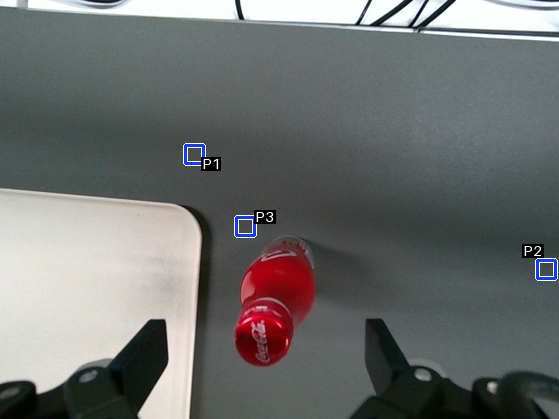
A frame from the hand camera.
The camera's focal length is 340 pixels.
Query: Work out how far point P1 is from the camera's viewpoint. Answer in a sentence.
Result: The range from the camera to point P1 is 13.4 inches.
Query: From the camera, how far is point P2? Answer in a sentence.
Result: The distance from the camera to point P2 is 12.8 inches.
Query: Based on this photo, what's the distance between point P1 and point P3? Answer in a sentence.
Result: The segment joining point P1 and point P3 has a length of 3.5 inches.
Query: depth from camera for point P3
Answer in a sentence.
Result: Point P3 lies at roughly 13.4 inches from the camera.
